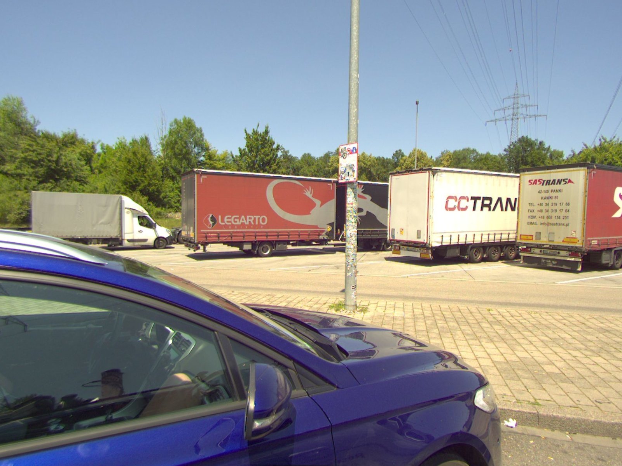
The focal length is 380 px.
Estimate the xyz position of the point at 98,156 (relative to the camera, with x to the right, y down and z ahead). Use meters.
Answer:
(-24.20, -8.40, 42.97)

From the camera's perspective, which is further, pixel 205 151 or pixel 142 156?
pixel 205 151

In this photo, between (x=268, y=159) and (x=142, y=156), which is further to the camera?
(x=268, y=159)

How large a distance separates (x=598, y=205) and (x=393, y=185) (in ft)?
25.6

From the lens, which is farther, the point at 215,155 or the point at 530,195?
the point at 215,155

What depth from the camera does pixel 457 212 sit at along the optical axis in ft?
55.4

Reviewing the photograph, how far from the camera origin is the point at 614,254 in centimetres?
1638

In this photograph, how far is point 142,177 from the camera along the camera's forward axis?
3603 centimetres

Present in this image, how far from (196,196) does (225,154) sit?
29.7 metres

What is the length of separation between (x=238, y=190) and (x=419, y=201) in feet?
27.2

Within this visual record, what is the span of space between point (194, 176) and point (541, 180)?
1458cm

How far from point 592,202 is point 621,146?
30759 mm

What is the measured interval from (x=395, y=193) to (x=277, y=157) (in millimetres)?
30329

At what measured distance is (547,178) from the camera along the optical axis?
1555 centimetres

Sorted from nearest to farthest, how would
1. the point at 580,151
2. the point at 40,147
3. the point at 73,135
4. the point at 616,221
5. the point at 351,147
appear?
the point at 351,147, the point at 616,221, the point at 40,147, the point at 580,151, the point at 73,135

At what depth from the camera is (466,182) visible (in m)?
17.2

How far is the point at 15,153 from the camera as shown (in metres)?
35.2

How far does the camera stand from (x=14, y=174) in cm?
3559

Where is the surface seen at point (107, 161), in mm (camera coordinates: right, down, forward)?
(-21937, -7411, 40638)

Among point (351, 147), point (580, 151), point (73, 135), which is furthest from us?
point (73, 135)

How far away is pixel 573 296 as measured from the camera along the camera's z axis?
920cm

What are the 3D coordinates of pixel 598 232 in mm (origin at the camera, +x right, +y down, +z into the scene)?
(11228, -6, 15305)

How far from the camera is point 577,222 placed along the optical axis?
14.3 metres
